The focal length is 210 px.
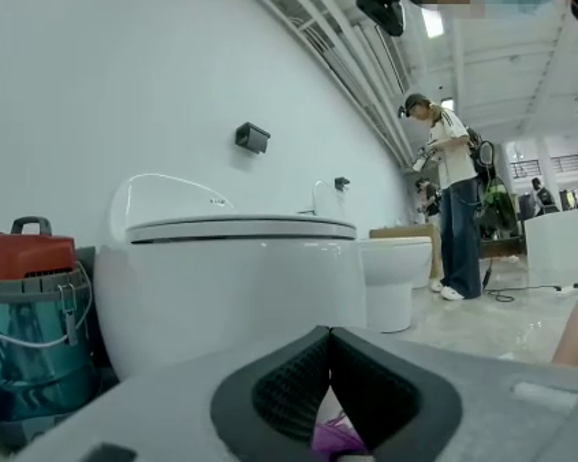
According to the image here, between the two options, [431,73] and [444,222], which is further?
[431,73]

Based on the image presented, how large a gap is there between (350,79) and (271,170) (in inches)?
83.92

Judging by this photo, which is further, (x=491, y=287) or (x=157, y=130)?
(x=491, y=287)

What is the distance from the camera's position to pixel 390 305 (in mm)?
844

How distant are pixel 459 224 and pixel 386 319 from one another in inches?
34.94

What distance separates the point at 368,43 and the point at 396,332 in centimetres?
284.9

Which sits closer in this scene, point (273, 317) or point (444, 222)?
point (273, 317)

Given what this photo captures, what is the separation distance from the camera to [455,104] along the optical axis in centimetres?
257.2

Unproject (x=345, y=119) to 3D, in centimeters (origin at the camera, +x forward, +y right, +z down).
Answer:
(239.0, 68.2, -145.5)

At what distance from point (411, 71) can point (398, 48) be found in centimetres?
65.6

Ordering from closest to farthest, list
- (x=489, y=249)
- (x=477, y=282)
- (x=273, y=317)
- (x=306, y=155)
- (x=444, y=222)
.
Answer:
(x=273, y=317), (x=477, y=282), (x=444, y=222), (x=306, y=155), (x=489, y=249)

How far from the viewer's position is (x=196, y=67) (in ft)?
3.09

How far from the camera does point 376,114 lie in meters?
3.06

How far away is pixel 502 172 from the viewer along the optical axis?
341.2cm

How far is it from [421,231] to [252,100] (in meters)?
2.23

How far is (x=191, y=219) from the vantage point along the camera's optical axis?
0.20m

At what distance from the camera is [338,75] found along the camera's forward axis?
2.23 metres

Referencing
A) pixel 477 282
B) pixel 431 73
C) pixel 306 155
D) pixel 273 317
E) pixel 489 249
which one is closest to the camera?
pixel 273 317

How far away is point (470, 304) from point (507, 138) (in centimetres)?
553.2

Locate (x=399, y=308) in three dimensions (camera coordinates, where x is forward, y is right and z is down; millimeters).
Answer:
(840, 508, 372)

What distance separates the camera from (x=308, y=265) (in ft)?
0.69

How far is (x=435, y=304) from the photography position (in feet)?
3.64

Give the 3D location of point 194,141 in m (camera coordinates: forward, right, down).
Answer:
(0.961, -0.478, -0.435)
